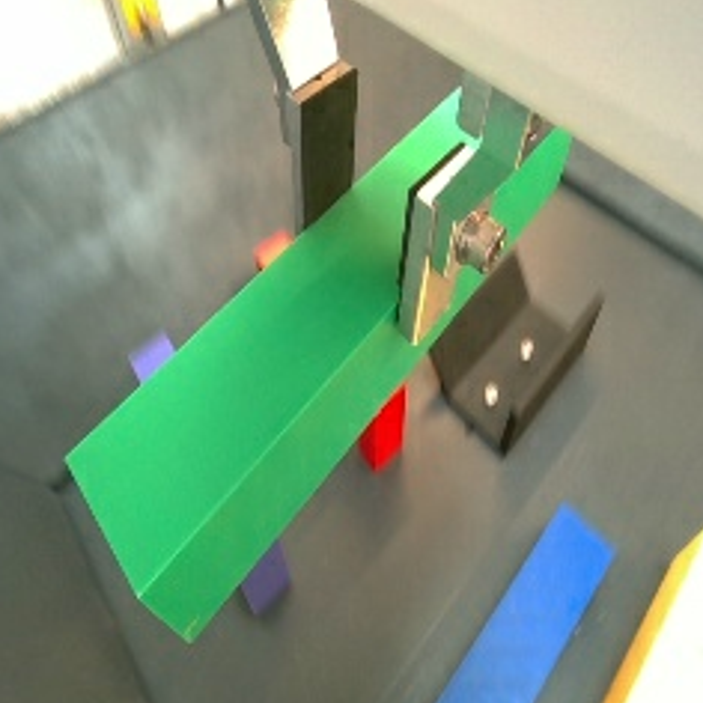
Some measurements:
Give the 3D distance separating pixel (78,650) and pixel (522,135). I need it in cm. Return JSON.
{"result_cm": 32.6}
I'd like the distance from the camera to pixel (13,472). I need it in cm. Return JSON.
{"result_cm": 34.9}
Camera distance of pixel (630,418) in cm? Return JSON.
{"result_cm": 38.4}
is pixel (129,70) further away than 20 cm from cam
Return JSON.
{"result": true}
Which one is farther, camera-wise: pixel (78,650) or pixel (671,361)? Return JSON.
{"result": "pixel (671,361)"}
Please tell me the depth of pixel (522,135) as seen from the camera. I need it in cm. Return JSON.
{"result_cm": 10.9}
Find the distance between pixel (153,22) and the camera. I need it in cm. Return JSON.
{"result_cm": 44.0}
